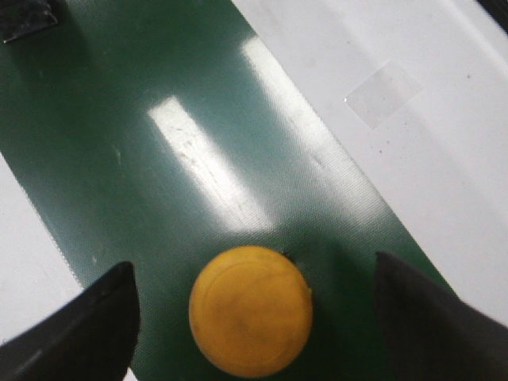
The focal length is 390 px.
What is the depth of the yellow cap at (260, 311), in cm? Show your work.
Actual size ≈ 4.4 cm
Edge pixels: (188, 311), (312, 311)
Apparent size = 312 - 188 = 124 px
Depth = focal length × actual size / apparent size = 390 × 4.4 / 124 = 13.8 cm
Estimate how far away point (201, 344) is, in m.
0.136
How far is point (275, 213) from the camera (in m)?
0.196
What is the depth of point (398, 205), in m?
0.266
